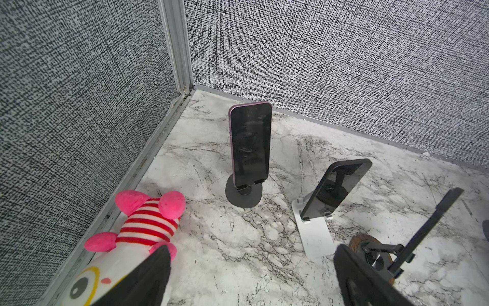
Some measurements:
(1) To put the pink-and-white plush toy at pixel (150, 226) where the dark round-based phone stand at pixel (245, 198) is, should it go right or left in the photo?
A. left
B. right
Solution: B
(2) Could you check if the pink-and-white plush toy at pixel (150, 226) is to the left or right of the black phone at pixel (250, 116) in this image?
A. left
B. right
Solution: A
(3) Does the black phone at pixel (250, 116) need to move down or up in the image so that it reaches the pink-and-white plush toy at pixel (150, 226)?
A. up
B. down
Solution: B
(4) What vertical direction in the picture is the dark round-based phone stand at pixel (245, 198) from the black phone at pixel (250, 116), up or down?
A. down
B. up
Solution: A
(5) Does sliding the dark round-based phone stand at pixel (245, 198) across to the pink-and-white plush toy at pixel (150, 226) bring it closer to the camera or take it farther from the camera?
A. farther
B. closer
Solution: B
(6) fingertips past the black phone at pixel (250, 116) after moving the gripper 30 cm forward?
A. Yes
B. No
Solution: A
